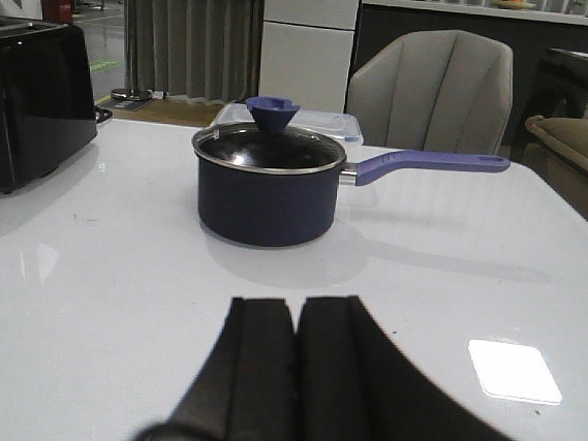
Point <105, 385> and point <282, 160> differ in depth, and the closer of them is point <105, 385>.
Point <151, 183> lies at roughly 0.672 m from the camera.
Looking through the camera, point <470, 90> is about 1.480 m away.
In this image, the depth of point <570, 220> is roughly 0.694 m.
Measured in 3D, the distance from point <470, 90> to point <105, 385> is 1.389 m.
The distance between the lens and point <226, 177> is 0.513 m.
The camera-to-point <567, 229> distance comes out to 0.668 m.
